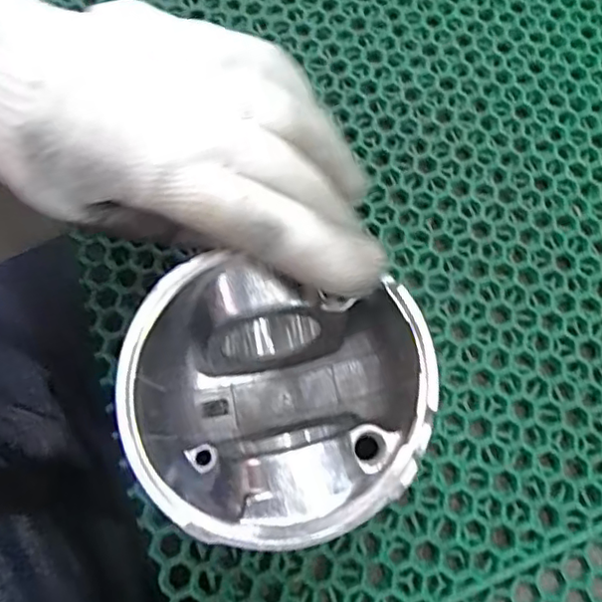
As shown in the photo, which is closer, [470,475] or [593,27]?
[470,475]

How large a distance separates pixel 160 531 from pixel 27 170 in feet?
0.50

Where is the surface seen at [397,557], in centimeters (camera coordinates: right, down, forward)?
(4.0, 10.2, 25.8)

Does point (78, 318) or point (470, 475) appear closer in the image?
point (470, 475)

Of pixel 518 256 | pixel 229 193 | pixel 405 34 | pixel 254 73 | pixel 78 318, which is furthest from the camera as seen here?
pixel 78 318

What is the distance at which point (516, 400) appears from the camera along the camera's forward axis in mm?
271

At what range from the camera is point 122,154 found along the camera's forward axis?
18.8cm

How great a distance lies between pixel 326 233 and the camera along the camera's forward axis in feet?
0.61

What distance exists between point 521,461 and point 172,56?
218 mm

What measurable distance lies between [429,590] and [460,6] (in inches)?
11.59

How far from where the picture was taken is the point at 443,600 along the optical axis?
0.829 ft

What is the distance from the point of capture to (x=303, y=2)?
0.32m

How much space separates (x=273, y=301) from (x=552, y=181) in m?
0.18

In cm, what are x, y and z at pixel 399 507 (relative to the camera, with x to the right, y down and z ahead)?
(4.1, 8.3, 25.9)

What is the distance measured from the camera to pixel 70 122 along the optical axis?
18.9cm

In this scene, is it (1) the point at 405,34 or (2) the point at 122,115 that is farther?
(1) the point at 405,34

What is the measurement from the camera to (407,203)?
11.56 inches

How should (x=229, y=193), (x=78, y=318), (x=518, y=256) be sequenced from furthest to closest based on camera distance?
(x=78, y=318) → (x=518, y=256) → (x=229, y=193)

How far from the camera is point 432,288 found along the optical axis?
0.28 meters

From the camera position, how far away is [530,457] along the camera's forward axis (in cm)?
26.5

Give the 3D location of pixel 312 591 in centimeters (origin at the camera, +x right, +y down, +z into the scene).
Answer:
(0.6, 11.2, 25.5)

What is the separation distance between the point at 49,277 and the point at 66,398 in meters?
0.11
